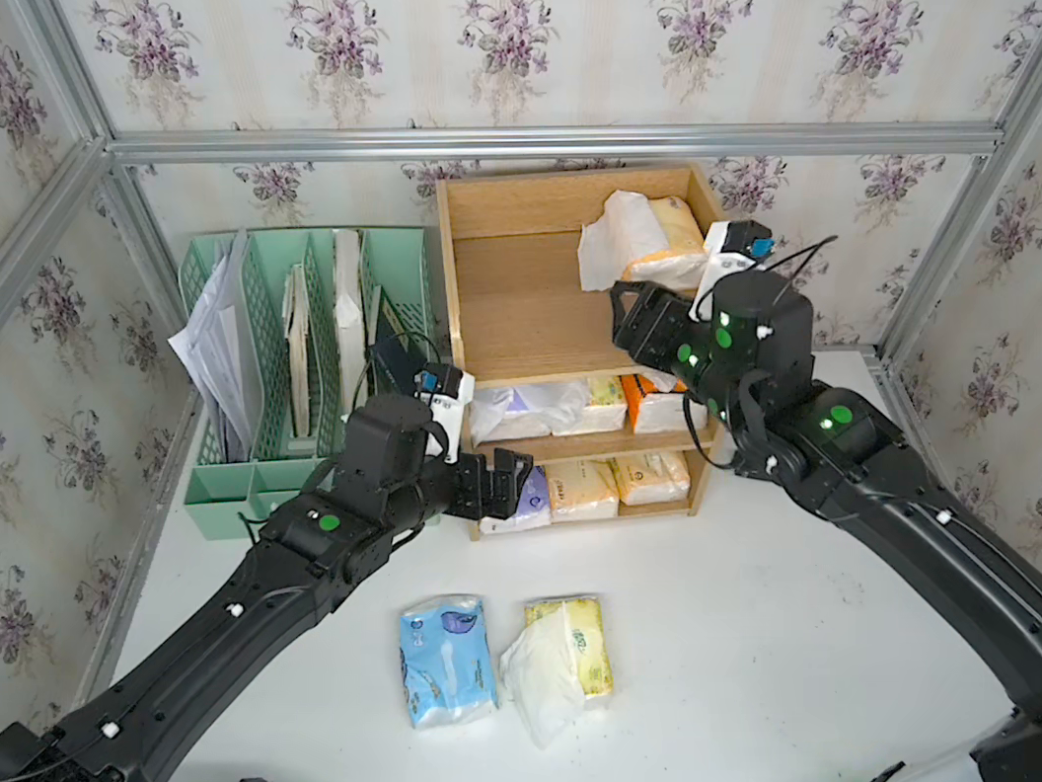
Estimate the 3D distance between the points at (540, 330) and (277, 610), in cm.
43.0
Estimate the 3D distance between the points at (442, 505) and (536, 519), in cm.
28.7
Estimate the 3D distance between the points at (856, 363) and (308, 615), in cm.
104.5
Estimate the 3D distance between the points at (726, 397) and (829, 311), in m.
0.771
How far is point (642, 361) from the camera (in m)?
0.634
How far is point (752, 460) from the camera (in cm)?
52.8
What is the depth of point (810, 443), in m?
0.496
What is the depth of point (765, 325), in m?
0.496
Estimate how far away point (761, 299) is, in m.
0.511
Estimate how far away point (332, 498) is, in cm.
59.5
